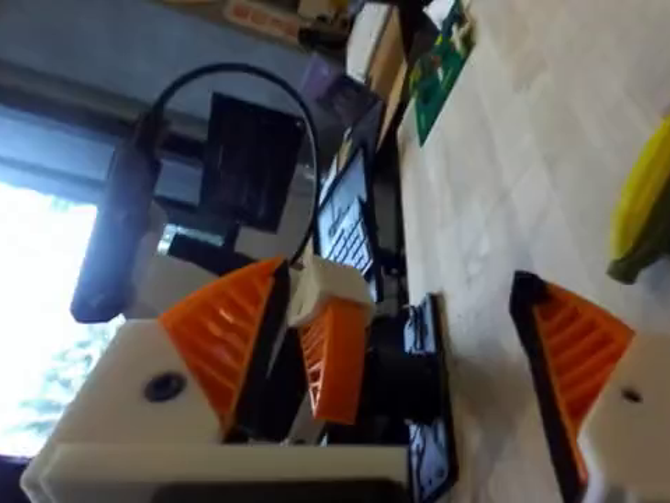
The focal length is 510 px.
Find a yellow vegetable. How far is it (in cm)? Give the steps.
Location: (663, 151)
Endpoints: (633, 172), (662, 188)
Span in the image = √((662 - 633)² + (188 - 172)²) = 33 px
True span ≈ 1.7 cm
Depth = focal length × true span / span in the image = 510 × 1.7 / 33 = 26.3 cm
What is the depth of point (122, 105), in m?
2.756
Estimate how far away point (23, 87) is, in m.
2.574
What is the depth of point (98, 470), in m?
0.108
